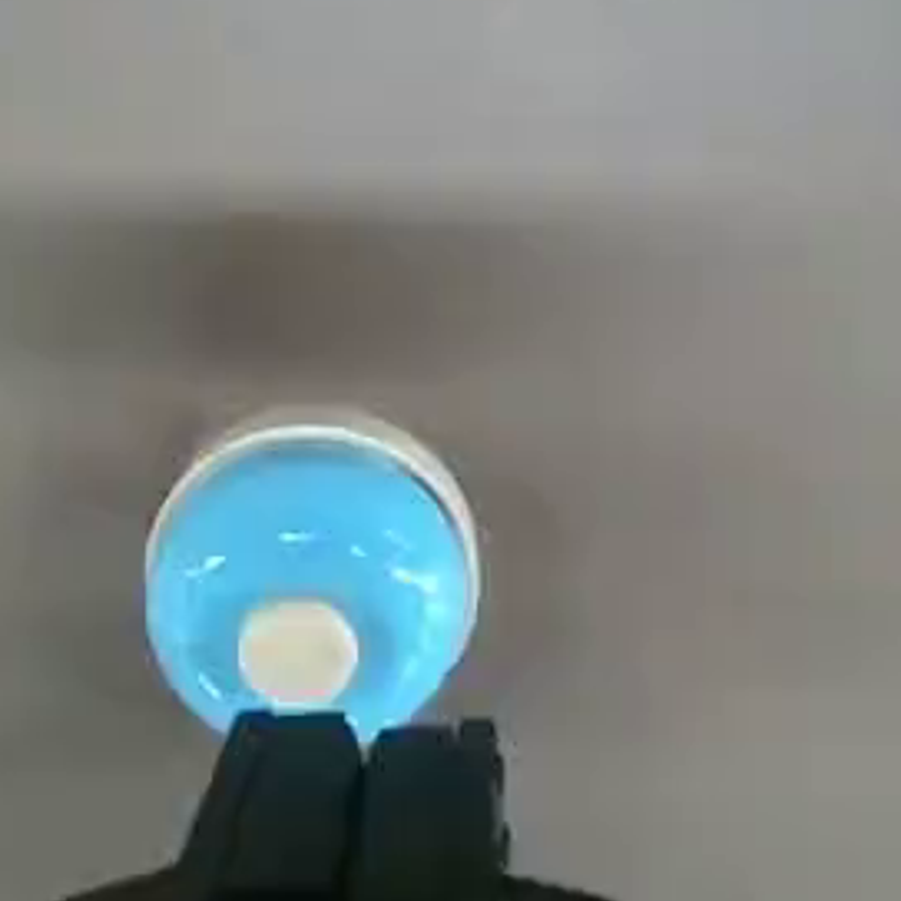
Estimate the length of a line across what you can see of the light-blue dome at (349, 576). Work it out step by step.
Physical size ≈ 6.0 cm
Edges: (147, 576), (481, 576)
Size in pixels = 481 - 147 = 334 px
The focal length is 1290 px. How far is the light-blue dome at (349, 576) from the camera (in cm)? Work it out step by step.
Depth = focal length × physical size / size in pixels = 1290 × 6.0 / 334 = 23.2 cm
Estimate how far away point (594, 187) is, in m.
0.23
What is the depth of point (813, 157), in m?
0.23
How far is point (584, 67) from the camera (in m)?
0.23
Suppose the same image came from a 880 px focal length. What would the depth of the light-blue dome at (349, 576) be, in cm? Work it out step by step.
Depth = focal length × physical size / size in pixels = 880 × 6.0 / 334 = 15.8 cm
